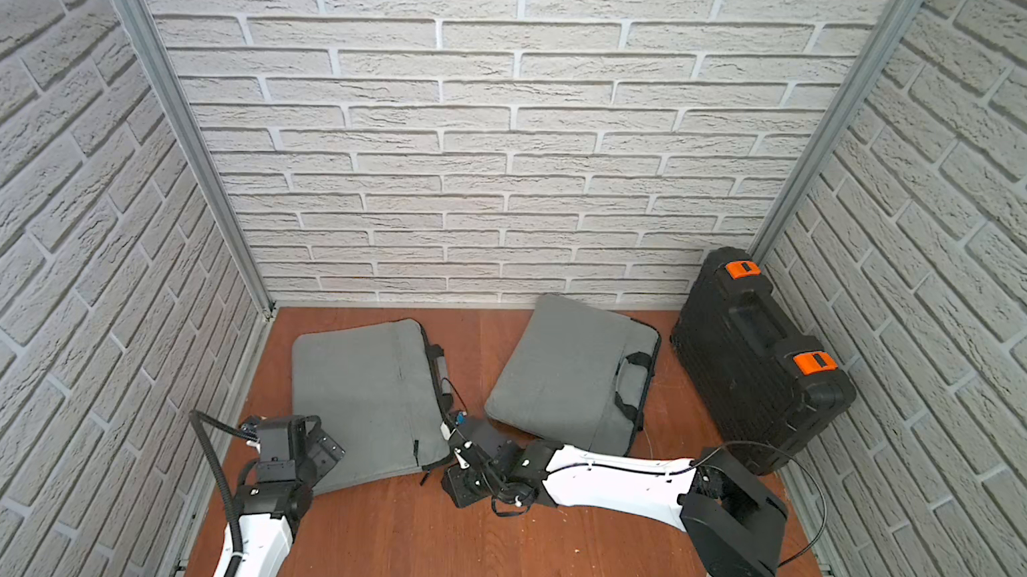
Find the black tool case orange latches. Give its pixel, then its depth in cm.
(759, 378), 85.5 cm
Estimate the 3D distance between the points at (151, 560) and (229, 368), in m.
0.423
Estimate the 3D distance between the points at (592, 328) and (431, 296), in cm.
41.3
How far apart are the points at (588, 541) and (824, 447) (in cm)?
49.9
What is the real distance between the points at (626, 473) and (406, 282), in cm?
82.2
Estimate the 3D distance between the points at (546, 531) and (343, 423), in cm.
45.0
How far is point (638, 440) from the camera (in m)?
0.999
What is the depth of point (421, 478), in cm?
93.4
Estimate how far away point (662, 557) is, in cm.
85.1
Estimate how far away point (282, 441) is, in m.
0.630
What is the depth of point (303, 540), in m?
0.865
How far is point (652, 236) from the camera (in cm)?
111.8
